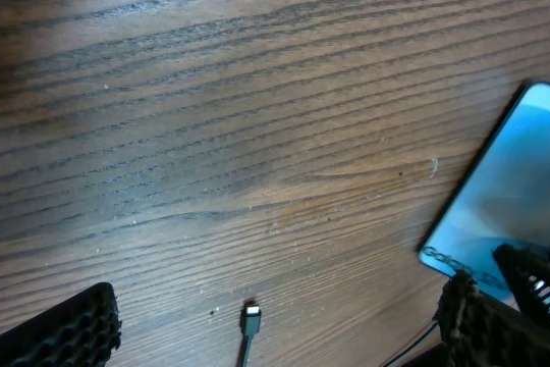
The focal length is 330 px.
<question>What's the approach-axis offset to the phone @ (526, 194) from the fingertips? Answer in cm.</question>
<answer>14.0 cm</answer>
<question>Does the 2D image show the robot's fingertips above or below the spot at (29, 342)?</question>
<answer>above</answer>
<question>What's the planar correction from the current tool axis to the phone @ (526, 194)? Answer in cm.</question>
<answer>right: 18.6 cm / down: 3.9 cm</answer>
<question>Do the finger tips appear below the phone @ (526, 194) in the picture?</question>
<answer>yes</answer>
